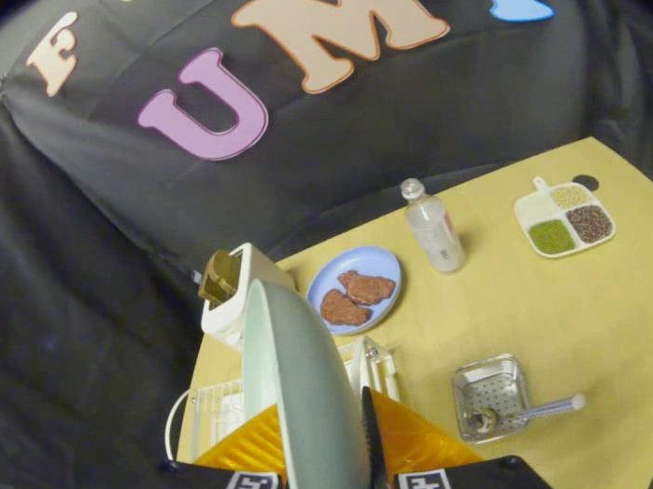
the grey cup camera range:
Not in the image.
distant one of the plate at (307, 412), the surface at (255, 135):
The surface at (255, 135).
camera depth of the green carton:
Not in the image.
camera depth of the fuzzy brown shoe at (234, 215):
Not in frame.
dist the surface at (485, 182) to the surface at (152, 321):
1.023 meters.
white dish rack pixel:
(214, 407)
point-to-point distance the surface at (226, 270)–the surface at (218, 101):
0.449 meters.
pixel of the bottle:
(433, 230)
